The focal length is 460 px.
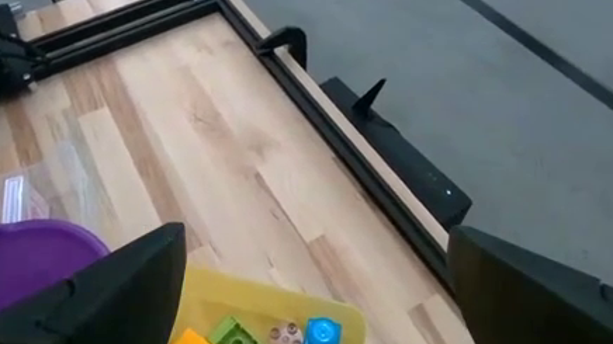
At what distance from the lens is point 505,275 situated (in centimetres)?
8.7

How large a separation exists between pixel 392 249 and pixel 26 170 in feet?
1.533

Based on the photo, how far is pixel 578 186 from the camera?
158.0 centimetres

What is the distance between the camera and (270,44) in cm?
66.2

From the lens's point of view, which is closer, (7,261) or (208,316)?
(7,261)

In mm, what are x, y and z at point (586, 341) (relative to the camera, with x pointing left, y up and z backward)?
(-40, -24, -69)

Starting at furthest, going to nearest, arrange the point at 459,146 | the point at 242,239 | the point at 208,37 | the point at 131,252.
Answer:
the point at 459,146 > the point at 208,37 > the point at 242,239 > the point at 131,252

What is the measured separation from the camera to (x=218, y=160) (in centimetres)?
58.0

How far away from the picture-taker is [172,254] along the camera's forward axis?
95mm

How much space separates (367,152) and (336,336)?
0.805 ft

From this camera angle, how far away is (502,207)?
1534 millimetres

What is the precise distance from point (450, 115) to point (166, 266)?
176.9 centimetres

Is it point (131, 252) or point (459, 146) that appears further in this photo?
point (459, 146)

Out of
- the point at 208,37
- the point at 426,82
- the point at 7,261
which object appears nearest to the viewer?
the point at 7,261

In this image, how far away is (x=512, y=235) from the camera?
1.478 m

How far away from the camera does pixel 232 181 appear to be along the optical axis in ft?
1.844

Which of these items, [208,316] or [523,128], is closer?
[208,316]

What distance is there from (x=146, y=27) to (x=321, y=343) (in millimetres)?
552

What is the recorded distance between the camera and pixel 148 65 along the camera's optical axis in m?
0.676

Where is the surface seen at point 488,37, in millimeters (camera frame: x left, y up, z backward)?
(-774, 578, -2004)

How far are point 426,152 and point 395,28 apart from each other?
677 millimetres

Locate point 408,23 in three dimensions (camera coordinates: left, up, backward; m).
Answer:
(-0.447, 0.660, -2.055)

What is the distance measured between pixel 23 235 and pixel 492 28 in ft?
6.802
